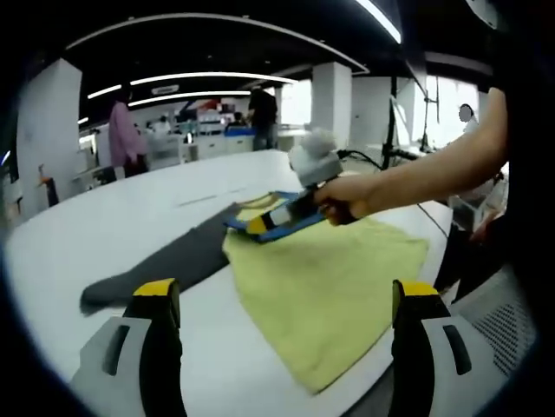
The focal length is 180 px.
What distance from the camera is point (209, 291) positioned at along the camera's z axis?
0.744ft

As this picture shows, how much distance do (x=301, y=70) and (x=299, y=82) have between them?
2.073 feet

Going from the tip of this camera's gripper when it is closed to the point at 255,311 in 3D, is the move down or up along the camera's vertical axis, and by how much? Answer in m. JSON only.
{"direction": "down", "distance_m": 0.084}

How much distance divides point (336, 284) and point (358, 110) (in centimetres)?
522.3

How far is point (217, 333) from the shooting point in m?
0.17

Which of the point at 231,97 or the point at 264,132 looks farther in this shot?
the point at 231,97

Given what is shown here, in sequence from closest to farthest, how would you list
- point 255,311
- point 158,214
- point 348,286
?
point 255,311, point 348,286, point 158,214

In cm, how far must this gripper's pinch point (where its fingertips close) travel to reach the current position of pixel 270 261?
16.8

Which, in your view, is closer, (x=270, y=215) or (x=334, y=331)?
(x=334, y=331)

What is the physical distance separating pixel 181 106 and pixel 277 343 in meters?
6.08

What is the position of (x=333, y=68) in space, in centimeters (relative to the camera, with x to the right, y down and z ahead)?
(113.4, -319.3, 335.7)

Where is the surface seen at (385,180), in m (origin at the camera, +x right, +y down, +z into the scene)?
(0.127, -0.030, 0.207)

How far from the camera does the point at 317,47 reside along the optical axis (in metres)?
2.76

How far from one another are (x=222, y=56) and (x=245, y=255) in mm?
4618

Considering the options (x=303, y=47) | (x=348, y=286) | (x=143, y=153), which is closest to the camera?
(x=348, y=286)

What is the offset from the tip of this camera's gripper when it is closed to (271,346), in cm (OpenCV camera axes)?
(-1.2, 10.6, 3.4)

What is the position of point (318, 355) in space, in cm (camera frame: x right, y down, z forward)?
(3.5, 15.7, 14.0)

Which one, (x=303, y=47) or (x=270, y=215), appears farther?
(x=303, y=47)

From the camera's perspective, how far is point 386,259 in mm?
282

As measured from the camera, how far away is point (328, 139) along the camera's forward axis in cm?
24.1

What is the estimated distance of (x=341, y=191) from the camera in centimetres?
23.4

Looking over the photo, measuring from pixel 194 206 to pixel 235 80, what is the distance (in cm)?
597.8

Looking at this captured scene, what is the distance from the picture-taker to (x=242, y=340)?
163mm

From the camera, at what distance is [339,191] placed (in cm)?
23.5

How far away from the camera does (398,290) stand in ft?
0.26

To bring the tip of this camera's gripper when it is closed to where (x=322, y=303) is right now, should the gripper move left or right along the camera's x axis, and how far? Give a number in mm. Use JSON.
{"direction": "right", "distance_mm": 50}

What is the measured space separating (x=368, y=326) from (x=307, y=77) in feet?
19.19
